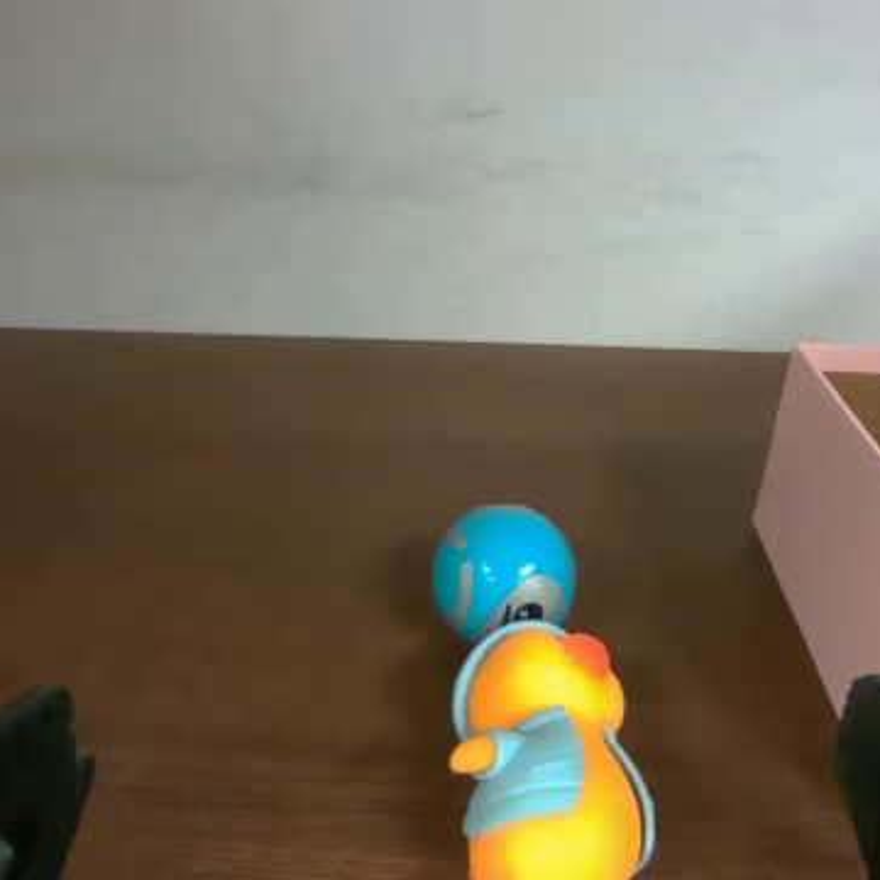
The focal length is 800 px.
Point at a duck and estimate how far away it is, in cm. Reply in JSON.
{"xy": [561, 815], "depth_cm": 22.2}
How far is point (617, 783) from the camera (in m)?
0.237
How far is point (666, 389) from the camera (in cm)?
56.4
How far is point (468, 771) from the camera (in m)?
0.233
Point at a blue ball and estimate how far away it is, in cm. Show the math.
Location: (502, 558)
Opposite edges: (432, 581), (572, 556)
Span in the image = sqrt((572 - 432)^2 + (581 - 556)^2) = 142 px
True span ≈ 5.8 cm
Distance = focal length * true span / span in the image = 800 * 5.8 / 142 = 32.7 cm
